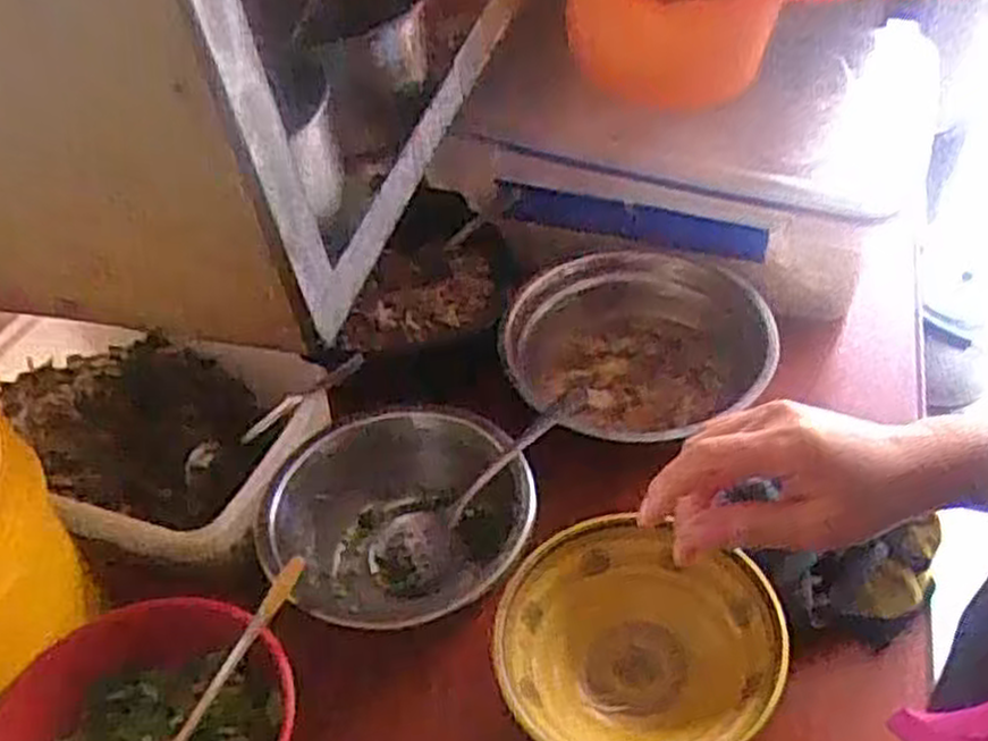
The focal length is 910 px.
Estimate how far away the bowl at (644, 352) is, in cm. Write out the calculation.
Edge pixels: (498, 346), (780, 346)
Real size ~ 23.0 cm
Apparent size = 780 - 498 = 282 px
Depth = focal length * real size / apparent size = 910 * 23.0 / 282 = 74.2 cm
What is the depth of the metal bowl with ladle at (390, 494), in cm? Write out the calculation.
Edge pixels: (266, 576), (583, 393)
Real size ~ 25.2 cm
Apparent size = sqrt((583 - 266)**2 + (576 - 393)**2) = 366 px
Depth = focal length * real size / apparent size = 910 * 25.2 / 366 = 62.7 cm
